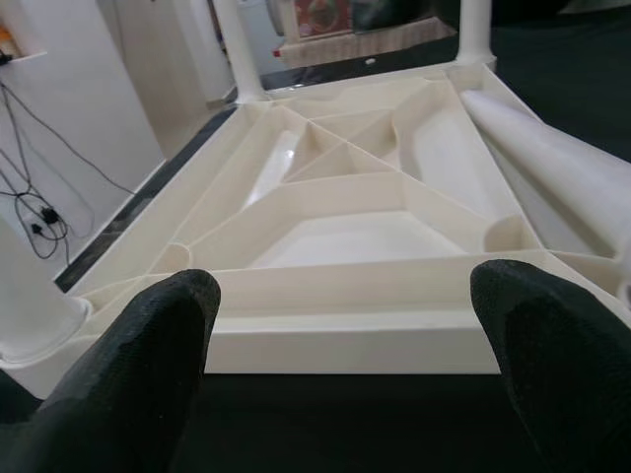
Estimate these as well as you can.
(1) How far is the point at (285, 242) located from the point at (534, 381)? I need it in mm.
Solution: Somewhere around 230 mm.
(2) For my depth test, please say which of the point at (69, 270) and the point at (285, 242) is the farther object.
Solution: The point at (69, 270) sits farther back.
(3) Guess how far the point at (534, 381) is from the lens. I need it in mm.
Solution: 77 mm from the camera.
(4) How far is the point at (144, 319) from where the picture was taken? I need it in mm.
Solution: I'd say 71 mm.
